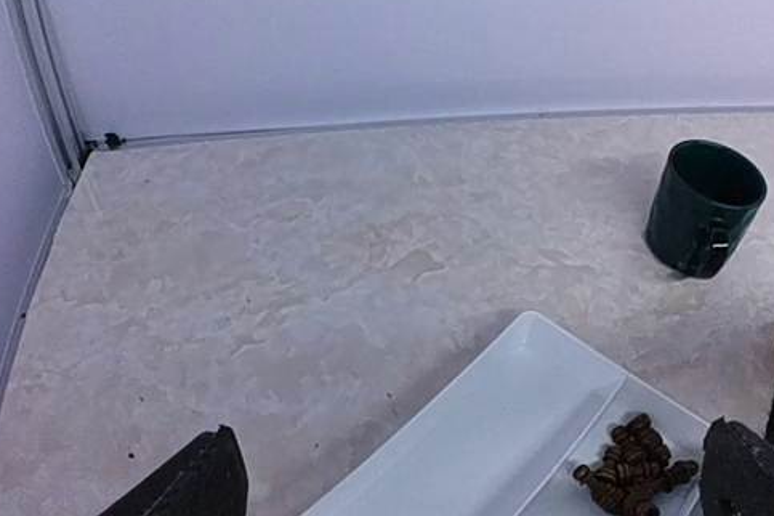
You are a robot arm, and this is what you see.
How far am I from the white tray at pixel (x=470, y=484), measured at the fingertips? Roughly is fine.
25 centimeters
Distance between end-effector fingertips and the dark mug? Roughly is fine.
36 centimeters
